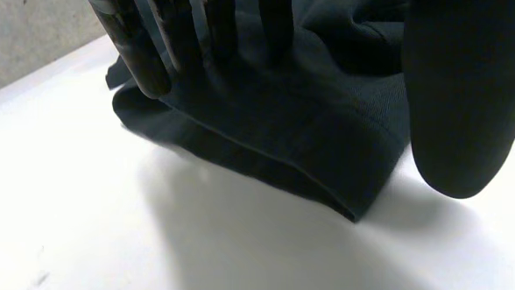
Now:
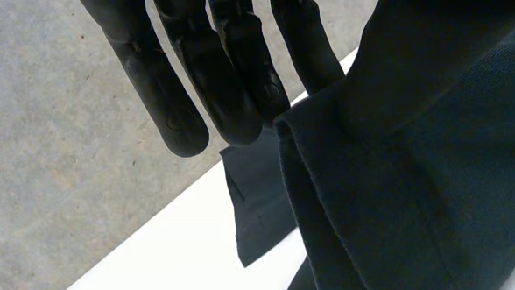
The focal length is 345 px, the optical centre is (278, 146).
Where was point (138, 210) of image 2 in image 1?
[29, 55]
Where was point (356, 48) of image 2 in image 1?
out of view
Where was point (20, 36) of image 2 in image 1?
out of view
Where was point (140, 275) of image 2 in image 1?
[21, 110]
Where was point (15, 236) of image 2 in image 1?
out of view
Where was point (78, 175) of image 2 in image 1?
out of view
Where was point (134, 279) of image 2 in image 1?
[14, 113]
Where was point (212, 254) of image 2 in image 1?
[95, 95]
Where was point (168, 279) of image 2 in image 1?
[49, 113]
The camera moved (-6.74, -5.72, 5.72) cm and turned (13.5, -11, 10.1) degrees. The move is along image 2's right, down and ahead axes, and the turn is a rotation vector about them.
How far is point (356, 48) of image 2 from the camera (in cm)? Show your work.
In image 1: out of view, so can't triangulate
Estimated depth ≈ 79.4 cm
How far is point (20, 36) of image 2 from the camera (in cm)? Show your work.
In image 1: out of view, so can't triangulate
Estimated depth ≈ 53.8 cm
